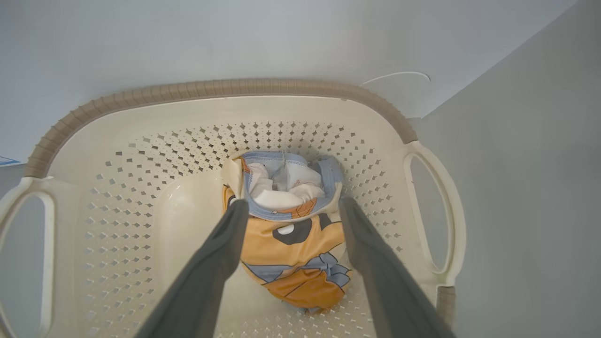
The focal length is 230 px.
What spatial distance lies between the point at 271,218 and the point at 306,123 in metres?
0.10

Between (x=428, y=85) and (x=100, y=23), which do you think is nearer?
(x=100, y=23)

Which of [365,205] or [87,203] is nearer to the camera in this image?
[87,203]

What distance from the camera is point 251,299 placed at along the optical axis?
0.26 metres

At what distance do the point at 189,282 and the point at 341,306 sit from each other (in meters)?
0.23

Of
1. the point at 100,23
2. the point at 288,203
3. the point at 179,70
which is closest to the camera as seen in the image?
the point at 100,23

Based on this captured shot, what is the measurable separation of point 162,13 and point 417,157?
0.607ft

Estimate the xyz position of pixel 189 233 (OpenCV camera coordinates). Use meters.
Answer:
(-0.131, 0.082, 0.270)

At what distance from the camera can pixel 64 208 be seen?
0.512ft

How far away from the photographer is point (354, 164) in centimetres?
24.5

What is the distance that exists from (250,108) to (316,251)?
14.9 cm

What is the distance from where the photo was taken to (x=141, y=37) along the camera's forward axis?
4.59 inches

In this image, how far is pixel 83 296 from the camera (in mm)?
159

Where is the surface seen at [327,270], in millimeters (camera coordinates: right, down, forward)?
(29, 113, 244)

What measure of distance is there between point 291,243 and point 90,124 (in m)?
0.18

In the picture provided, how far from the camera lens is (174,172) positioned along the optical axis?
0.25 meters

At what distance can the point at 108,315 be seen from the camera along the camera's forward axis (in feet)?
0.58

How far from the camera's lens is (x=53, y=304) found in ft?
0.45

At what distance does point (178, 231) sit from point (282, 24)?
25.1 cm

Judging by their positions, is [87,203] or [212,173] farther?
[212,173]

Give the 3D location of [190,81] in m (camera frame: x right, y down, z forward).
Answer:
(-0.078, -0.059, 0.160)

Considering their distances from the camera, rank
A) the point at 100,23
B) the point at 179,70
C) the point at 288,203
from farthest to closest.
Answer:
1. the point at 288,203
2. the point at 179,70
3. the point at 100,23

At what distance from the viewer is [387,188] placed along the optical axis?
20.9 centimetres
